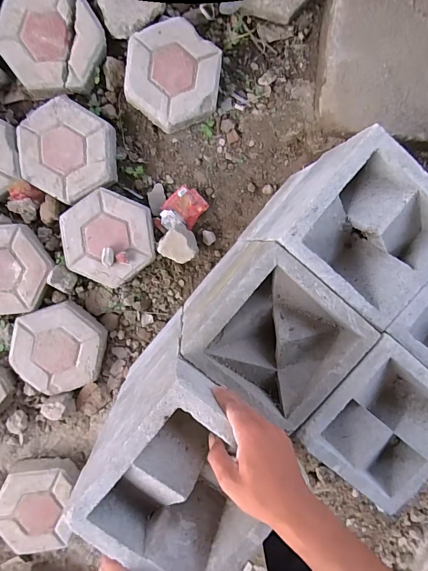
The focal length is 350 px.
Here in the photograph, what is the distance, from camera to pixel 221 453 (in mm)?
390

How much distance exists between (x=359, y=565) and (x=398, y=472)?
0.986 feet

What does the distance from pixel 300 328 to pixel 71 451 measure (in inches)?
27.15

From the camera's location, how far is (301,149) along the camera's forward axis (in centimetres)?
82.7

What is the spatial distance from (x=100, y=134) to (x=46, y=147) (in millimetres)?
122

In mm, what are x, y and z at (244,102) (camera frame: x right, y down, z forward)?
(71, -424, 813)

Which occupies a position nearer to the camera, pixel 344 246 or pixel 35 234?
pixel 344 246

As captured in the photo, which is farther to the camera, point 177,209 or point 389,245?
point 177,209

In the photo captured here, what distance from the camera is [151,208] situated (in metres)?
0.83

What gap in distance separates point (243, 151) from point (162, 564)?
2.544 feet

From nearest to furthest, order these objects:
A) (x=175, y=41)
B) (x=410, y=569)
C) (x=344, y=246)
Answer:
(x=344, y=246) → (x=175, y=41) → (x=410, y=569)

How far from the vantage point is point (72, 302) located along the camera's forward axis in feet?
2.76

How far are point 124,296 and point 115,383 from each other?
0.22 meters

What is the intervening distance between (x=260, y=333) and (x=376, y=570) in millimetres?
290

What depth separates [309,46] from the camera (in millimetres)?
812

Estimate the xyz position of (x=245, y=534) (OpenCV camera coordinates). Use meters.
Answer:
(0.036, 0.286, 0.405)

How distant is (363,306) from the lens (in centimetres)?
48.5

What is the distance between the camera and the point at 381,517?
998 millimetres

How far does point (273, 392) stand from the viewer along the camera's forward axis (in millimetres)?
536

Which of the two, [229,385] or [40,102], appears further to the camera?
[40,102]

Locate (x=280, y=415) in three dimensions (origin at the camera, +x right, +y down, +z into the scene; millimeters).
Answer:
(94, 185, 499)

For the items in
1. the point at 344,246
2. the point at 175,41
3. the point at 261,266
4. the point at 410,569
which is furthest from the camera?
the point at 410,569

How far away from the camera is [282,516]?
1.057ft
